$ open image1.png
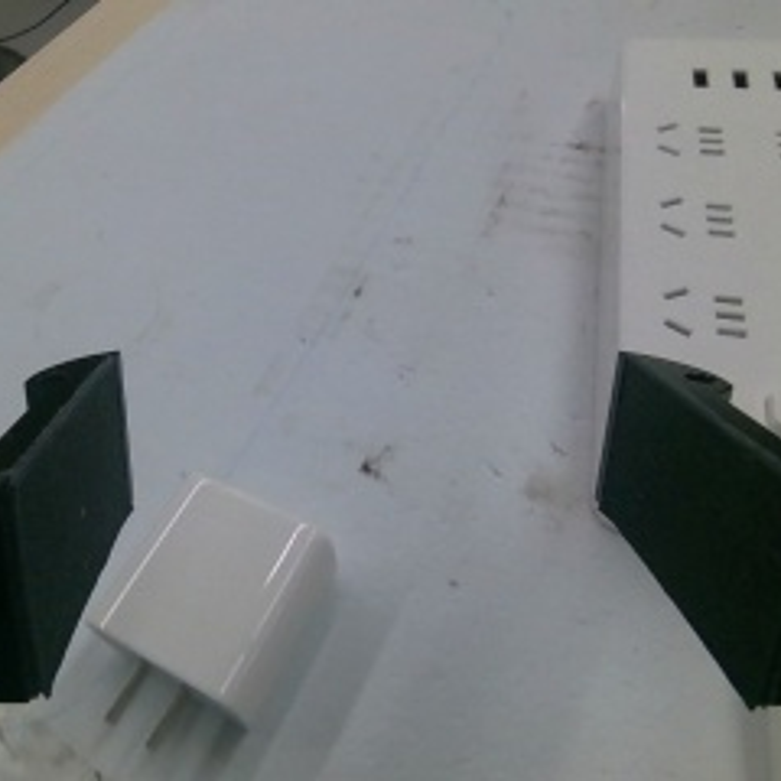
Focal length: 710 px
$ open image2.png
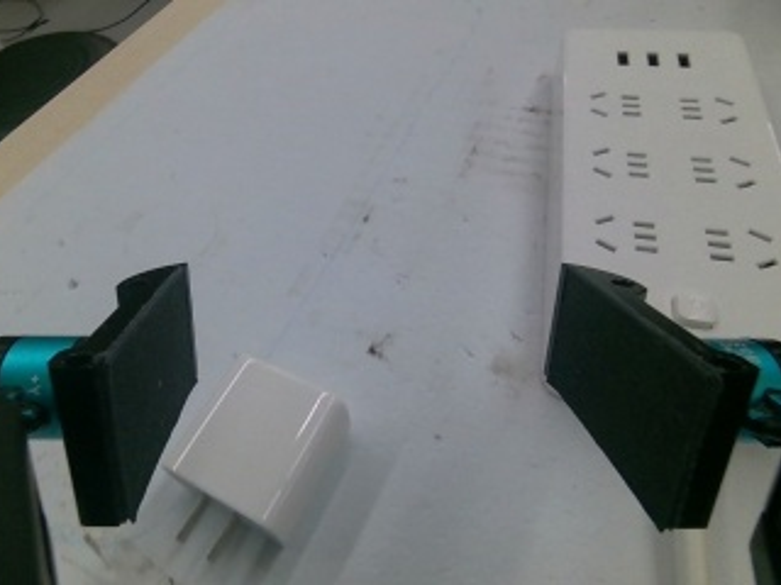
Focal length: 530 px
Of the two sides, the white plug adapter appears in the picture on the left.
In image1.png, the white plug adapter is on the left.
